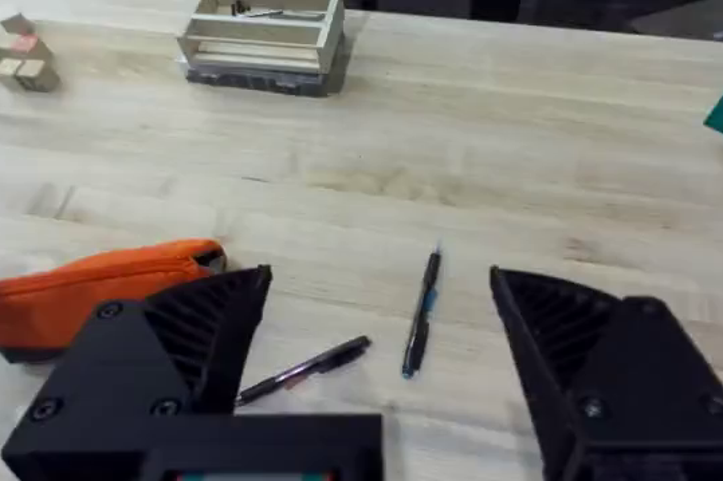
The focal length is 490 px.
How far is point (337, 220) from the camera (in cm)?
54.3
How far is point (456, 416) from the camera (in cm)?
43.9
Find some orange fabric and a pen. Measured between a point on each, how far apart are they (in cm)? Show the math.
Orange fabric: at (26, 312), depth ≈ 43.4 cm
Pen: at (419, 332), depth ≈ 47.1 cm
Difference across the image ≈ 35.2 cm
Depth difference = 47.1 - 43.4 = 3.7 cm
Total distance = sqrt(difference across the image^2 + depth difference^2) = sqrt(35.2^2 + 3.7^2) = 35.4 cm
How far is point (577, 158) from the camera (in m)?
0.57
